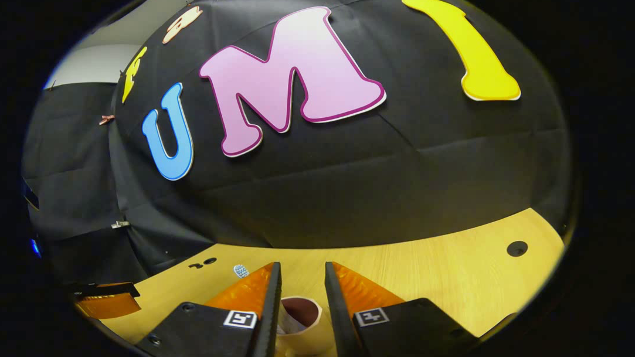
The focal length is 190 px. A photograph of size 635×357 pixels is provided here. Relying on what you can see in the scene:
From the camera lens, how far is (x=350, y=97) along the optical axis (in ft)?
0.919

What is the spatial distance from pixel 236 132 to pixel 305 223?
0.928ft

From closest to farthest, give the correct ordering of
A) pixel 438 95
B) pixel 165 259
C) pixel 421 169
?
pixel 438 95
pixel 421 169
pixel 165 259

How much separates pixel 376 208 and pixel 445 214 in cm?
15.2

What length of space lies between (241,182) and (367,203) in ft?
0.953

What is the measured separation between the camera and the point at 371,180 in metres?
0.333

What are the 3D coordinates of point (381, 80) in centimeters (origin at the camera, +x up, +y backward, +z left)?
(17.9, -25.6, -10.8)

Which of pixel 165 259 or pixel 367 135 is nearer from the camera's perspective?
pixel 367 135

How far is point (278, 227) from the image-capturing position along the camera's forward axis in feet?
1.554

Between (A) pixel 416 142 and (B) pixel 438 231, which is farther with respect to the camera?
(B) pixel 438 231

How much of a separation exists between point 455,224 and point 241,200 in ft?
1.703

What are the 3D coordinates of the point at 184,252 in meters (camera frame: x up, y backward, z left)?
(-0.401, -0.663, 0.620)

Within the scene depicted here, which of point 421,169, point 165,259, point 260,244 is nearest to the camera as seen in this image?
point 421,169

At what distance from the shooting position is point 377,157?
12.28 inches

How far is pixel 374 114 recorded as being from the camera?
11.12 inches

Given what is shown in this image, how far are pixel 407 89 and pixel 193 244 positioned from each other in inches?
37.75

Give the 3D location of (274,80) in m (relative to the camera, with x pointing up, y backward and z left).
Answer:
(0.208, -0.299, 0.074)

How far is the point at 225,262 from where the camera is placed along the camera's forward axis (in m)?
0.496

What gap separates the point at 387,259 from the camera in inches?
13.26

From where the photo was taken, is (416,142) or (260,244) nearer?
(416,142)

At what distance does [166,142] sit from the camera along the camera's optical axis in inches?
17.38

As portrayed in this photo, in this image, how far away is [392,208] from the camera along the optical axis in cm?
34.6

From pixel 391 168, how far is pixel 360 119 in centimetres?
11.0
